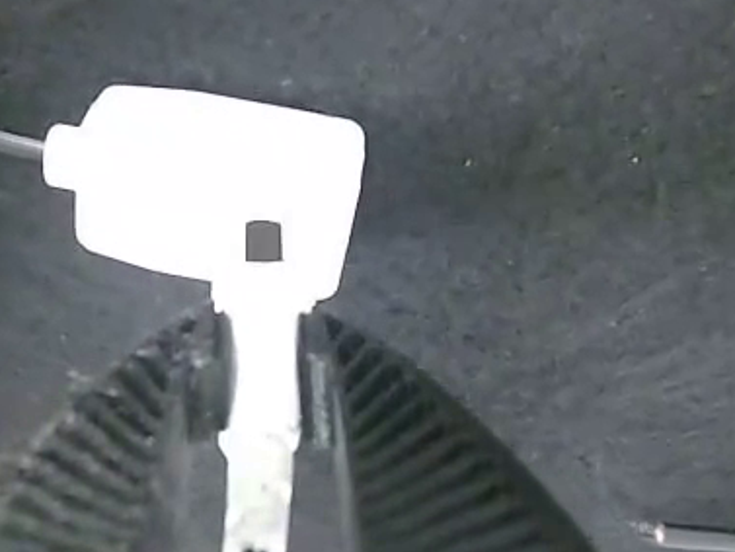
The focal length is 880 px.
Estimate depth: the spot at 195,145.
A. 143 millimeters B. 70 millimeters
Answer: A. 143 millimeters
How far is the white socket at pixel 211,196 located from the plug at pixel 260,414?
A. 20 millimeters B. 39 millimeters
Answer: B. 39 millimeters
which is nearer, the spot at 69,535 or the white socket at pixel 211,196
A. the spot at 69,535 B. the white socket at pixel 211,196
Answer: A. the spot at 69,535
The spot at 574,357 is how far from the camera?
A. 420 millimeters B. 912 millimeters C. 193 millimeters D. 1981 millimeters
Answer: C. 193 millimeters
